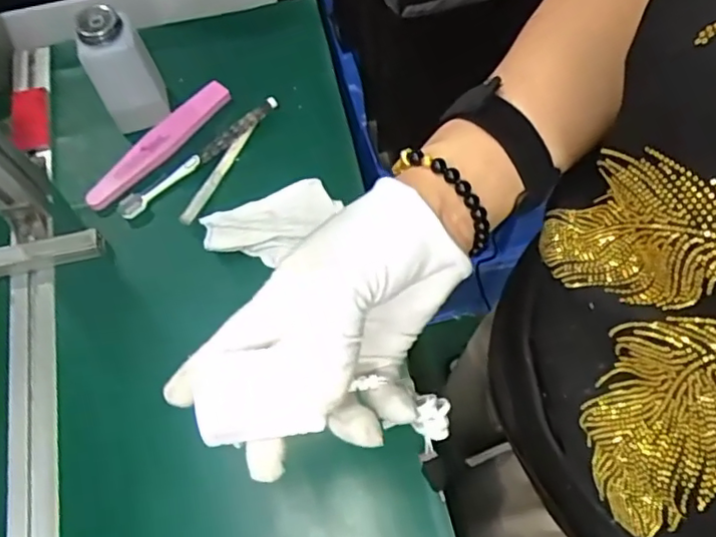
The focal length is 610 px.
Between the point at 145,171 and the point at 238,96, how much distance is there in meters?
0.120

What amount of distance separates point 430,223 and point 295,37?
44.6 cm

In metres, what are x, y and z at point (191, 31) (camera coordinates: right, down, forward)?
(-0.182, -0.258, 0.663)

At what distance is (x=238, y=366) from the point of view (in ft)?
0.947

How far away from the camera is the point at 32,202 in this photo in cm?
55.3

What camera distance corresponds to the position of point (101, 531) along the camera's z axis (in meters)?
0.512

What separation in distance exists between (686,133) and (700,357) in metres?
0.070

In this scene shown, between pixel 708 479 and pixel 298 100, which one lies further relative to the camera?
pixel 298 100

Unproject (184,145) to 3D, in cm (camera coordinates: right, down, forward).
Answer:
(-17.0, -12.0, 59.5)

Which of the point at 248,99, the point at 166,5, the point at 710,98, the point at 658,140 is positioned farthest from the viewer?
the point at 166,5

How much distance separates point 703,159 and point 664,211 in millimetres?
26

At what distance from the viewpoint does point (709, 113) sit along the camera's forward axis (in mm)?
181

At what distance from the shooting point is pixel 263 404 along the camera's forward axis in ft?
0.943

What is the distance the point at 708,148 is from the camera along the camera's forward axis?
18.3 centimetres

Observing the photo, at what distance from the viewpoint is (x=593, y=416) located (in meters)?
0.272

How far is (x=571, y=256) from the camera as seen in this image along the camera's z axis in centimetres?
29.4

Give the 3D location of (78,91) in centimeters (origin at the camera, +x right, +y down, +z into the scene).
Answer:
(-31.3, -19.8, 68.3)

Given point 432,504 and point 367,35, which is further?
point 367,35

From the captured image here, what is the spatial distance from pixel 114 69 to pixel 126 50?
0.080 feet

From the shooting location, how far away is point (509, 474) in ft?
1.734

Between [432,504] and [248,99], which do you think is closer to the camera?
[432,504]

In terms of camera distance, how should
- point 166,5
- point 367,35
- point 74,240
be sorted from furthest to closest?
1. point 367,35
2. point 166,5
3. point 74,240
